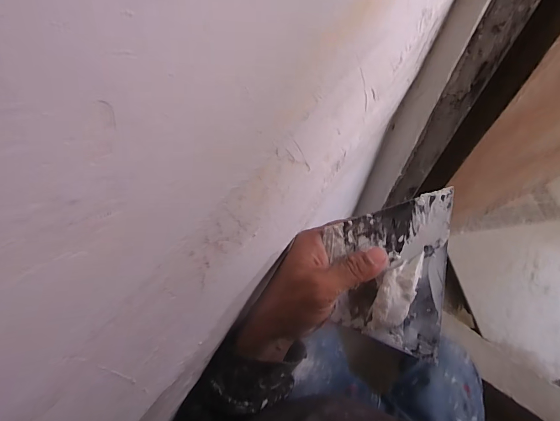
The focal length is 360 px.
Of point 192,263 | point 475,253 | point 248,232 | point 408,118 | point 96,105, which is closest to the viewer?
point 96,105

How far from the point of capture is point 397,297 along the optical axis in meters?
0.283

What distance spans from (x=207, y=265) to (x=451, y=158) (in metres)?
0.544

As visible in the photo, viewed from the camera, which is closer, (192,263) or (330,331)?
(192,263)

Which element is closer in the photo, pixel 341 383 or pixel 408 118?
pixel 408 118

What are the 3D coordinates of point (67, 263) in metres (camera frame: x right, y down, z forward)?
(-0.055, 0.014, 0.092)

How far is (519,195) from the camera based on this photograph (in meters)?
1.125

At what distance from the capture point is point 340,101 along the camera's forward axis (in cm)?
20.2

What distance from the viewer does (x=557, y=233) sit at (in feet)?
3.589

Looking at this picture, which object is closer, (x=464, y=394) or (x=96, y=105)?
(x=96, y=105)

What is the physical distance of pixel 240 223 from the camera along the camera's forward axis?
17.8 cm

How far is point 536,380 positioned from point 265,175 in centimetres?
100.6

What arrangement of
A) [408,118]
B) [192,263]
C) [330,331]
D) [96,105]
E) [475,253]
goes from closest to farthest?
[96,105] → [192,263] → [408,118] → [330,331] → [475,253]

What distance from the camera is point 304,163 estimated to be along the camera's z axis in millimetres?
211

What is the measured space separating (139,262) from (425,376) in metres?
0.762

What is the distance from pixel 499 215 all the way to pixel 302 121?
1165 mm

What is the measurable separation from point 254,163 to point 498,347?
3.336 feet

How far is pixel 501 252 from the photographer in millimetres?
1055

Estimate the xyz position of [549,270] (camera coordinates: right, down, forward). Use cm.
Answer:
(77.9, 17.4, 102.7)

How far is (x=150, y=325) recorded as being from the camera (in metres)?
0.152

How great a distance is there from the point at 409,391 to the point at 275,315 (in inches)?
21.77

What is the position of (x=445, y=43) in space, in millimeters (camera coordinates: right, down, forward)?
(157, -159, 338)

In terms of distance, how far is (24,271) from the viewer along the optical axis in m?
0.081
